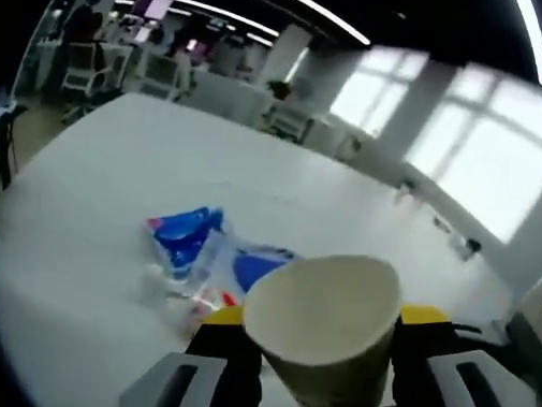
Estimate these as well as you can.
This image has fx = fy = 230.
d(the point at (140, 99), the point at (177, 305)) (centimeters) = 90.5
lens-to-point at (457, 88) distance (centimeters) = 185.8
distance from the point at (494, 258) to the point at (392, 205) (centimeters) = 153.4
